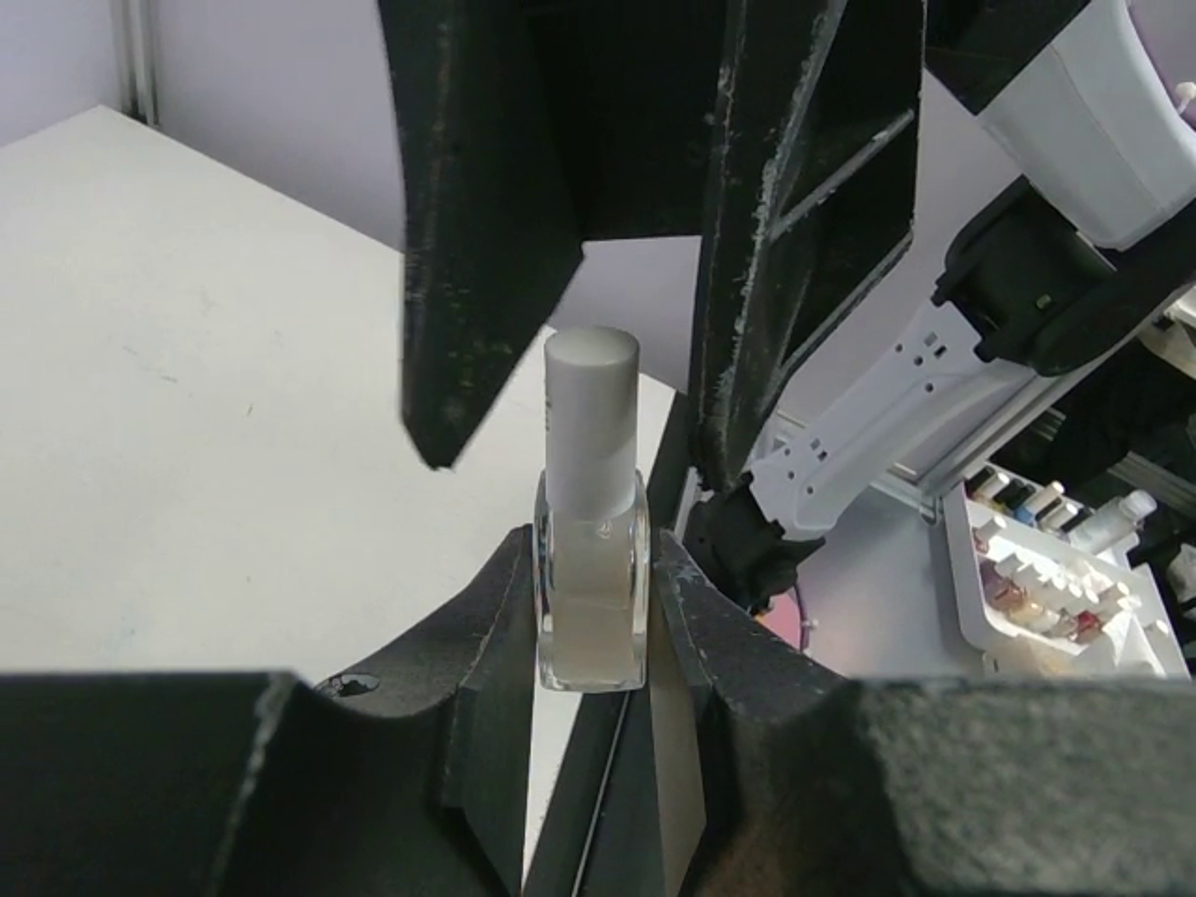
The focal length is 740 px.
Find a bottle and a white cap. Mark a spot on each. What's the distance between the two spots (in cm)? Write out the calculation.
Bottle: at (591, 503), depth ≈ 12.5 cm
White cap: at (591, 363), depth ≈ 11.4 cm
Gap in the image plane ≈ 2.2 cm
Depth gap = 12.5 - 11.4 = 1.1 cm
Distance = √(gap in the image plane² + depth gap²) = √(2.2² + 1.1²) = 2.5 cm
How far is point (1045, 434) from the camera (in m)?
2.065
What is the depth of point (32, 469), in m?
0.515
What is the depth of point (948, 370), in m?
0.443
